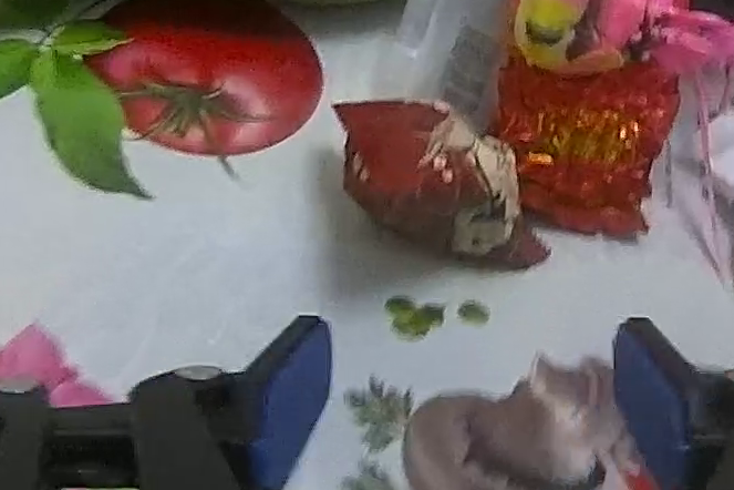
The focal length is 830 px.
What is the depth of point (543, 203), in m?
0.234
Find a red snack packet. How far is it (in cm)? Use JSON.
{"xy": [442, 184], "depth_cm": 18.7}
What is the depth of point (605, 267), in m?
0.234
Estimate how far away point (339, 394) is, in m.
0.177
